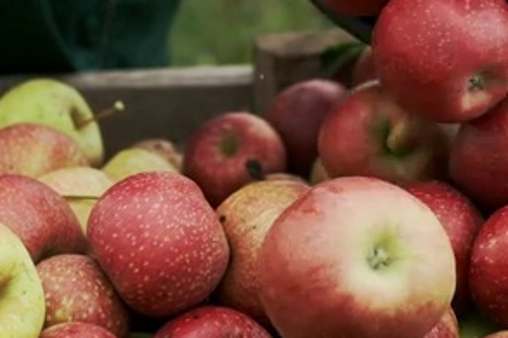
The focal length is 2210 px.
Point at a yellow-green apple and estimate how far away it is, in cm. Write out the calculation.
Pixel: (356, 266)
Edge pixels: (259, 273), (453, 257)
Size in the image = √((453 - 259)² + (273 - 257)²) = 195 px
Real size ≈ 8.0 cm
Distance = focal length × real size / size in the image = 2210 × 8.0 / 195 = 90.7 cm
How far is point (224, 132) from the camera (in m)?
1.20
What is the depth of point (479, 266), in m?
1.00
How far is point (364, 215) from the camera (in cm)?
90.8
